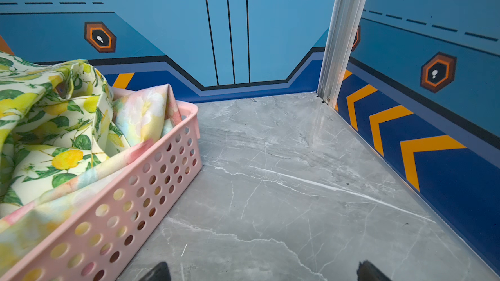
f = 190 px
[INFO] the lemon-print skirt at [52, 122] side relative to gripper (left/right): left
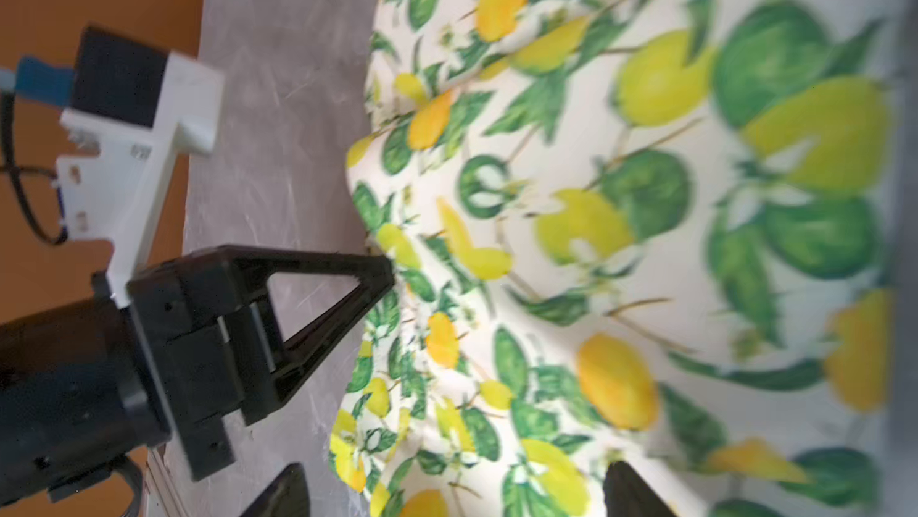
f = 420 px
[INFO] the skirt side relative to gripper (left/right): right
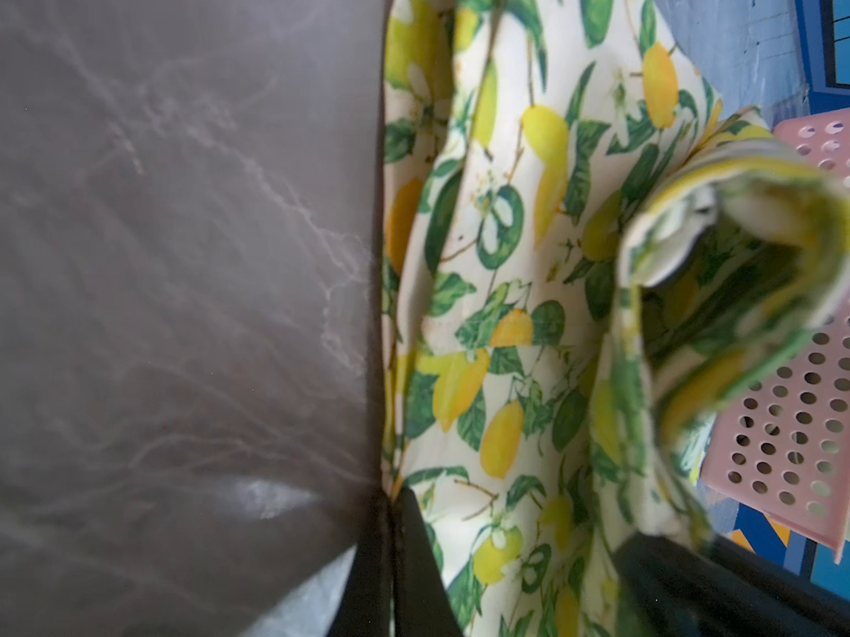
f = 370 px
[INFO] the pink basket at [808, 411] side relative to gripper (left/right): right
